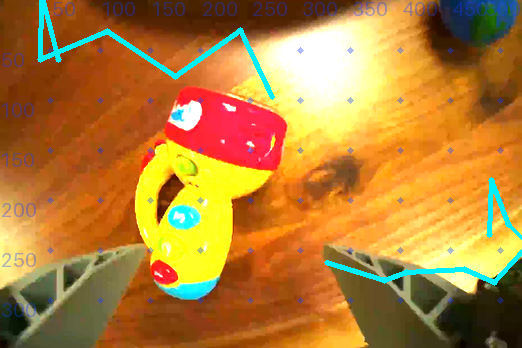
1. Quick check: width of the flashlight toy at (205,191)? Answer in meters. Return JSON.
{"answer_m": 0.076}
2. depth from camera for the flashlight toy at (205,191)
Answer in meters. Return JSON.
{"answer_m": 0.169}
